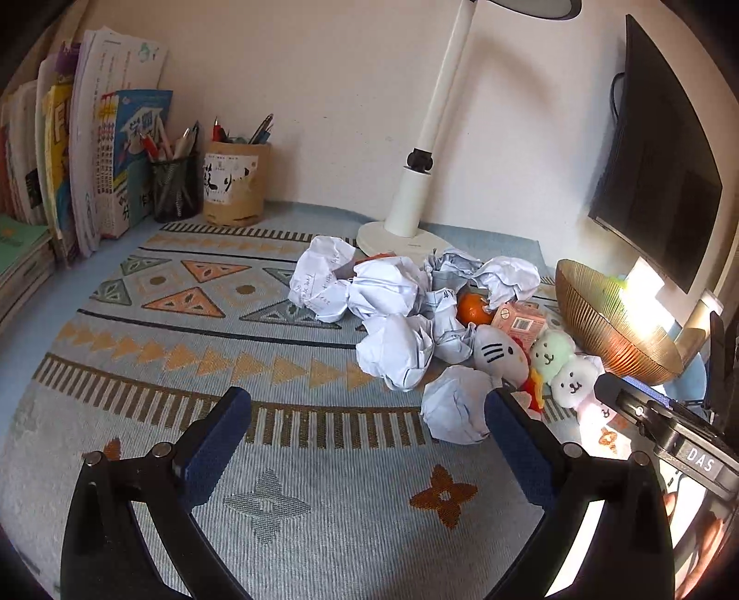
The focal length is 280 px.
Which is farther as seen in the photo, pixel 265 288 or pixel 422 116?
pixel 422 116

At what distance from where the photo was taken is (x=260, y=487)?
11.9 centimetres

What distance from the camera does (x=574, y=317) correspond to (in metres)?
0.274

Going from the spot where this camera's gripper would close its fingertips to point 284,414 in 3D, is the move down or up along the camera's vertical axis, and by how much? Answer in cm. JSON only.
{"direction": "down", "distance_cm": 3.0}

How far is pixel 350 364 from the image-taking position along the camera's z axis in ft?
0.679

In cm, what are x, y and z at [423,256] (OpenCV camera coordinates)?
(7.5, -6.6, 36.0)

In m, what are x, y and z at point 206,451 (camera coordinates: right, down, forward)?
(-0.047, 0.042, 0.066)

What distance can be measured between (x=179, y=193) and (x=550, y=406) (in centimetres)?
52.6

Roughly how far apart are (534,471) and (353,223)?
0.426 metres

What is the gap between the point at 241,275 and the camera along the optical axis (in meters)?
0.266

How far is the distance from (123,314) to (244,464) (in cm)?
17.5

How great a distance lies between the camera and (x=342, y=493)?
0.128 m

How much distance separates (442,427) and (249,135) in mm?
451

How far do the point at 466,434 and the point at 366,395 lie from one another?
7.2cm

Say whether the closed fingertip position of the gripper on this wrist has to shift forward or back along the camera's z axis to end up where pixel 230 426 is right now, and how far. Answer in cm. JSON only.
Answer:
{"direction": "back", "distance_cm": 4.7}

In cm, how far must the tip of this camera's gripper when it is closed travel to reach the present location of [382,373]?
4.0

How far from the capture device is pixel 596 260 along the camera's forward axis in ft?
1.829

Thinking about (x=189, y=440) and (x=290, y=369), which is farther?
(x=290, y=369)

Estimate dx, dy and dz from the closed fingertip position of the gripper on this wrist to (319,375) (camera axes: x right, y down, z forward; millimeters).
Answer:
(-32, 12, 61)

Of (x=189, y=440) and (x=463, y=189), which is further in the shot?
(x=463, y=189)

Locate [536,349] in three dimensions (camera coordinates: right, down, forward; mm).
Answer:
(159, 39, 229)

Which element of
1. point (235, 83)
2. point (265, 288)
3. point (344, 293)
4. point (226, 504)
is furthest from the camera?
point (235, 83)

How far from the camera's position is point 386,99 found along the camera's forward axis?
13.57 inches

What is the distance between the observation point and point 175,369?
0.161 meters

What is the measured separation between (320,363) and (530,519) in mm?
186

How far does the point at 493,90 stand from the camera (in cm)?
33.4

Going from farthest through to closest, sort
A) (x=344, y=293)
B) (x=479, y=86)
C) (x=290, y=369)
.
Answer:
(x=479, y=86) > (x=344, y=293) > (x=290, y=369)
